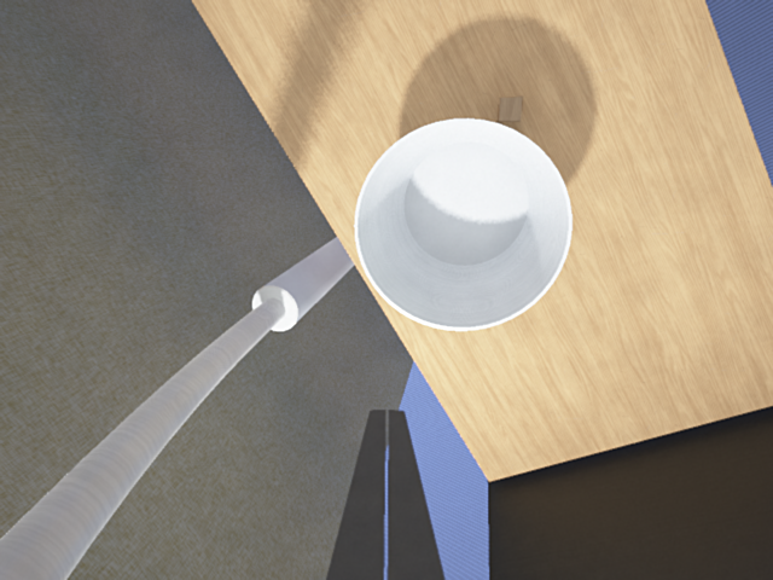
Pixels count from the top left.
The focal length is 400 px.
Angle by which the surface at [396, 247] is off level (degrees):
83
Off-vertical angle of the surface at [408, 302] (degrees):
4
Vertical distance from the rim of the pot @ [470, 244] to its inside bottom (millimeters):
188
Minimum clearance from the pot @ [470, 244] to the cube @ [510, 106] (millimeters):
25
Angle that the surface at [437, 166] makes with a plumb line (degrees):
90
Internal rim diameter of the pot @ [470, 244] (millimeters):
225
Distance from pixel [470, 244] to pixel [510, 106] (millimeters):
199
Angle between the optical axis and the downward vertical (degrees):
24
